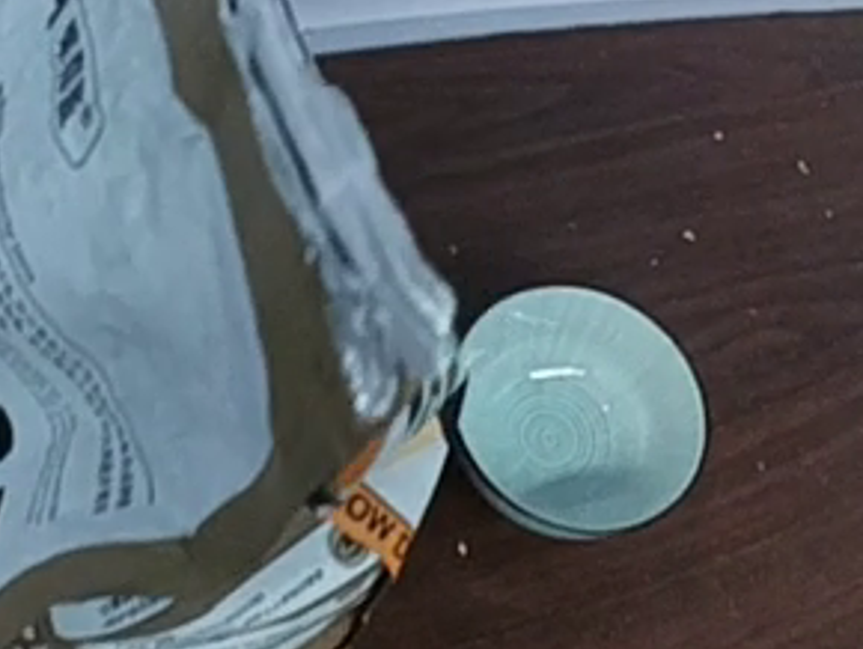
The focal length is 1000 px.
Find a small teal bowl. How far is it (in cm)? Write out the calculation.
Pixel: (581, 406)
Edge pixels: (459, 412), (703, 412)
Span in the image = 703 - 459 = 244 px
Physical span ≈ 10.5 cm
Depth = focal length · physical span / span in the image = 1000 · 10.5 / 244 = 43.0 cm
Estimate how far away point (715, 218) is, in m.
0.538
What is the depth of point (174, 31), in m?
0.164
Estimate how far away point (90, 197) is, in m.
0.188
